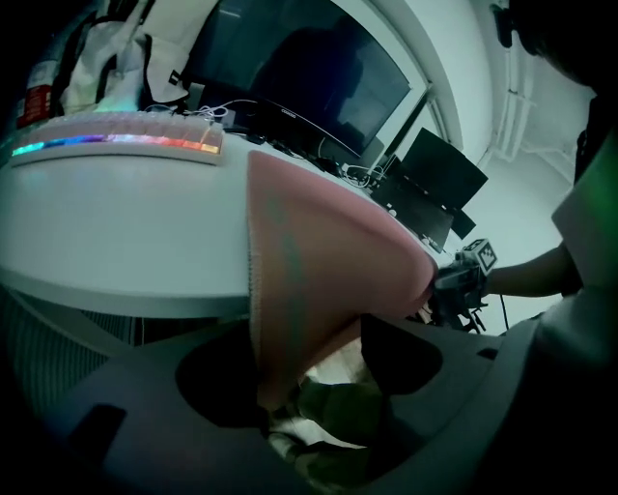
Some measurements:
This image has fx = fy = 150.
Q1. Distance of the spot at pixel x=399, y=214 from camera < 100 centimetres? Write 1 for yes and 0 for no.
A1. 1

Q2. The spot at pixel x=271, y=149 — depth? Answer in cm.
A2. approximately 34.7 centimetres

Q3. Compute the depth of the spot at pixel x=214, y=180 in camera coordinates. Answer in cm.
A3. approximately 11.2 centimetres

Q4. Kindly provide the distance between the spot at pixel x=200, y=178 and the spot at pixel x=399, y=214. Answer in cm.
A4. approximately 61.1 centimetres

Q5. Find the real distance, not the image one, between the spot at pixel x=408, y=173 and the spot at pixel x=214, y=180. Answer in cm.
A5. approximately 79.4 centimetres

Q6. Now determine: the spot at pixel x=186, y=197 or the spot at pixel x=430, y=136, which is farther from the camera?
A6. the spot at pixel x=430, y=136

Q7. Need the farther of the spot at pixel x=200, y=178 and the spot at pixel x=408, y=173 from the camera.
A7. the spot at pixel x=408, y=173

